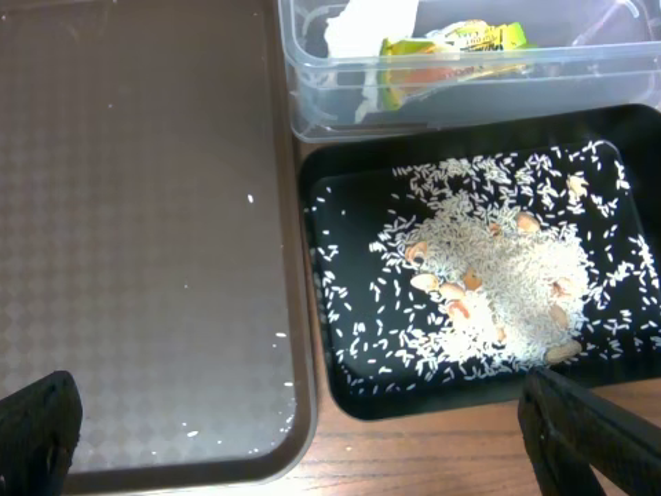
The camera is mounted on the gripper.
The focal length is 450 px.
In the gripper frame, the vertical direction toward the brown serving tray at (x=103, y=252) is down.
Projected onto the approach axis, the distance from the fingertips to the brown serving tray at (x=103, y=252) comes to 23.6 cm.
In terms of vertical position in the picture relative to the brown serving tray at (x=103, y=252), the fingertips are further down.
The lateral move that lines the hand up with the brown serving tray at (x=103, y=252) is 14.5 cm to the left.
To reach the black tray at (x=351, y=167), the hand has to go right.
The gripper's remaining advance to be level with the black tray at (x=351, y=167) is 26.7 cm.
